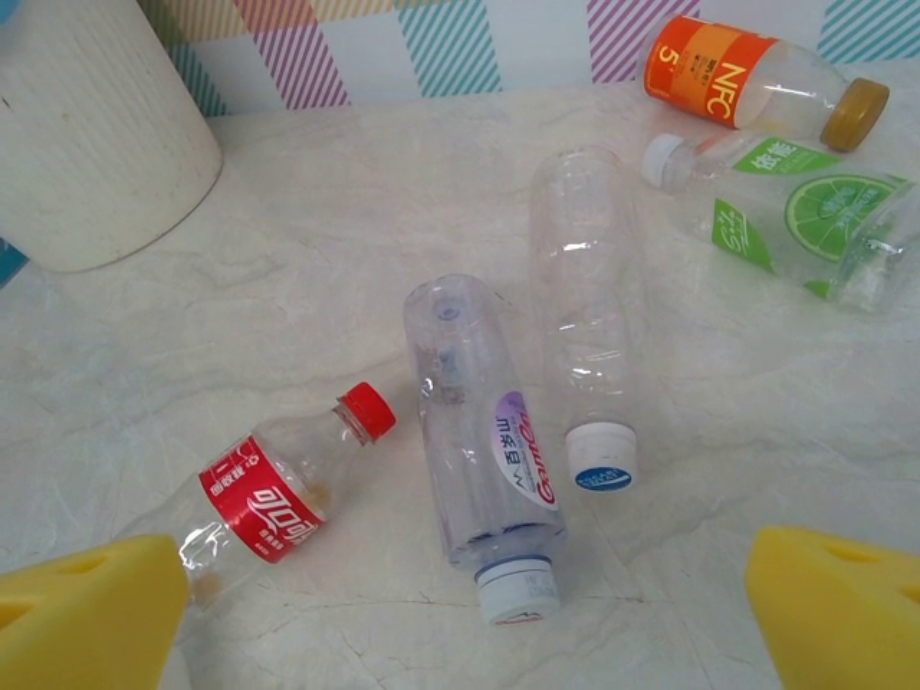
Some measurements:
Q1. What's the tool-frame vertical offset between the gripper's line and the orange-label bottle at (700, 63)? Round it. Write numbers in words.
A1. Up by eight centimetres.

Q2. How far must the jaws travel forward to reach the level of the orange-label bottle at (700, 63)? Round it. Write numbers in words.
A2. Thirty-seven centimetres.

